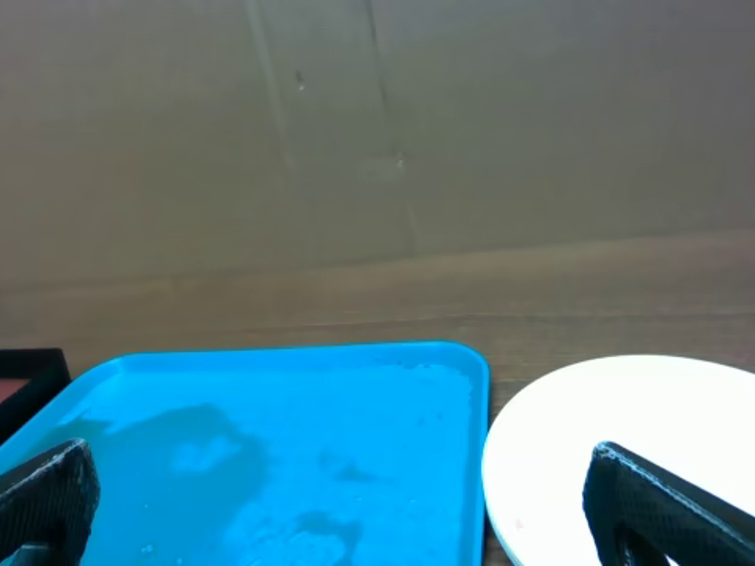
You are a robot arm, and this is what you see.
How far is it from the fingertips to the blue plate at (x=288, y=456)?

28.8 cm

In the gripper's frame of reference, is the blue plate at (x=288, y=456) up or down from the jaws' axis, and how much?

down: 19.5 cm

